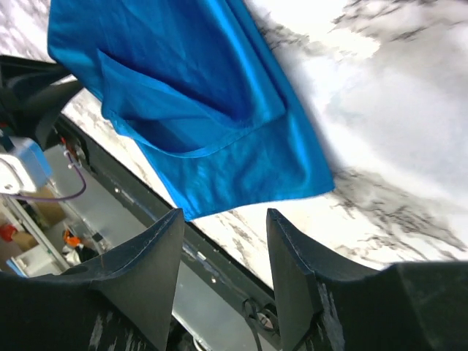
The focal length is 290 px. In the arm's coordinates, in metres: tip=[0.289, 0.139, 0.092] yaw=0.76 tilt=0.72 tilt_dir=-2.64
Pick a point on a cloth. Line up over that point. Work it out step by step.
Cloth: at (187, 80)
Going straight down, the gripper lands at: (296, 151)
Error right in the picture ~ -0.093 m
Error up in the picture ~ 0.029 m
Picture right, in the arm's axes = (cos(yaw), sin(yaw)) = (cos(0.76), sin(0.76)) = (0.725, 0.689)
Picture up, in the arm's axes = (-sin(yaw), cos(yaw)) = (-0.689, 0.725)
Move = error right * picture right + error up * picture up = -0.093 * (0.725, 0.689) + 0.029 * (-0.689, 0.725) = (-0.087, -0.043) m
Goal = tip + move = (0.289, 0.139) + (-0.087, -0.043) = (0.202, 0.096) m
Length of the move = sqrt((-0.087)**2 + (-0.043)**2) = 0.097 m
Lined up before moving (within 0.02 m)? 0.097 >= 0.02, so no
